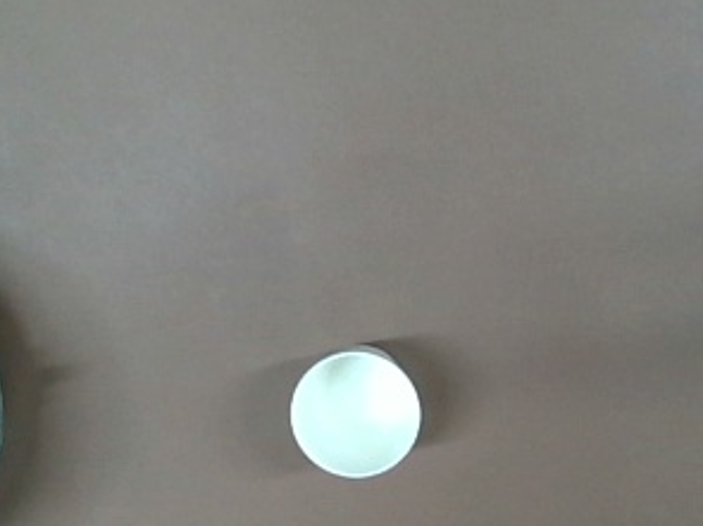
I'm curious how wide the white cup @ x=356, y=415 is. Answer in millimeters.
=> I'd estimate 75 millimeters.
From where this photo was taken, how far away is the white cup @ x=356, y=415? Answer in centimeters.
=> That's 56.3 centimeters.
